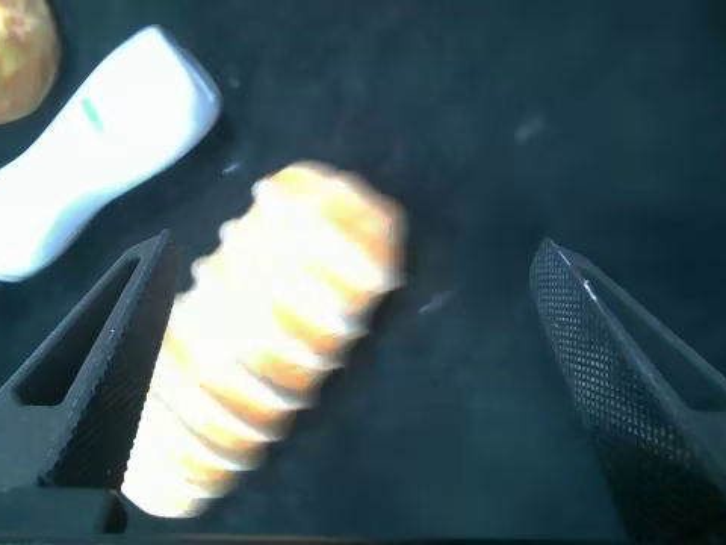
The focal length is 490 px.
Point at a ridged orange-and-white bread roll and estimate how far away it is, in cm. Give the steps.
Location: (268, 317)
Endpoints: (185, 294), (313, 390)
Size in the image = √((313 − 185)² + (390 − 294)²) = 160 px
Actual size ≈ 5.8 cm
Depth = focal length × actual size / size in the image = 490 × 5.8 / 160 = 17.8 cm
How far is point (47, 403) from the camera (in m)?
0.081
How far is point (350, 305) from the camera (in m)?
0.164
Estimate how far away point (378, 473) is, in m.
0.190
